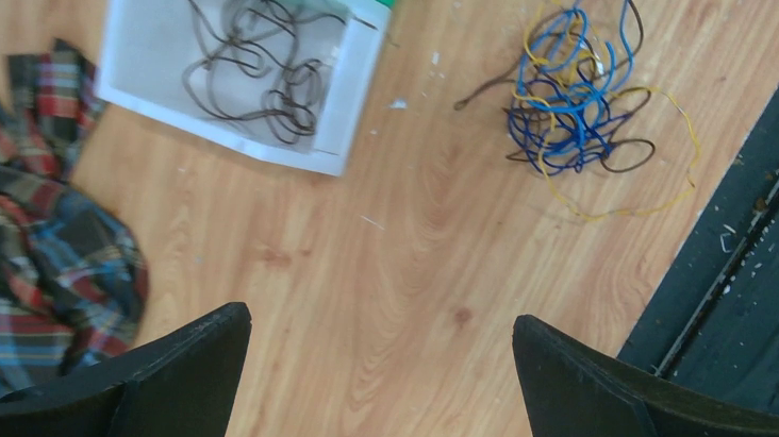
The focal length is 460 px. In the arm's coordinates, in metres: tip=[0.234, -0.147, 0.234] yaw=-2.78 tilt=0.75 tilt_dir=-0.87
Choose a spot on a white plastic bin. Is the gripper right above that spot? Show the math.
White plastic bin: at (149, 50)
Going straight down, the gripper lands at: (468, 238)
Gap right in the image ≈ -0.238 m
Gap up in the image ≈ 0.139 m
Image right, in the arm's axes = (cos(yaw), sin(yaw)) = (cos(-2.78), sin(-2.78)) = (-0.935, -0.354)
Image up, in the arm's axes = (-sin(yaw), cos(yaw)) = (0.354, -0.935)
Move = gap right * image right + gap up * image up = -0.238 * (-0.935, -0.354) + 0.139 * (0.354, -0.935) = (0.272, -0.046) m
New position = tip + move = (0.234, -0.147) + (0.272, -0.046) = (0.506, -0.193) m
Distance to move = sqrt(0.272^2 + (-0.046)^2) = 0.276 m
Lined up (within 0.02 m)? 0.276 >= 0.02, so no
